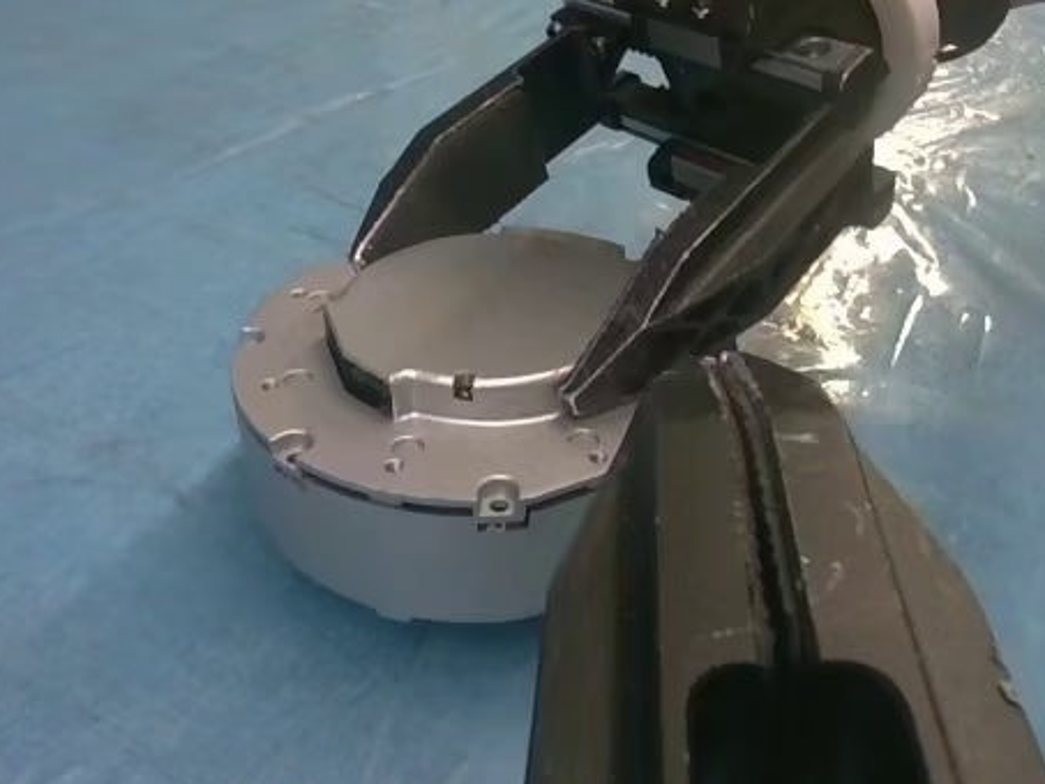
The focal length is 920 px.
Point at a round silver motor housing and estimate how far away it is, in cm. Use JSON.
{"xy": [434, 501], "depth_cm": 13.1}
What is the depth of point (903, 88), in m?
0.190
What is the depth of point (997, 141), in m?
0.375
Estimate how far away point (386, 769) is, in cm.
13.4
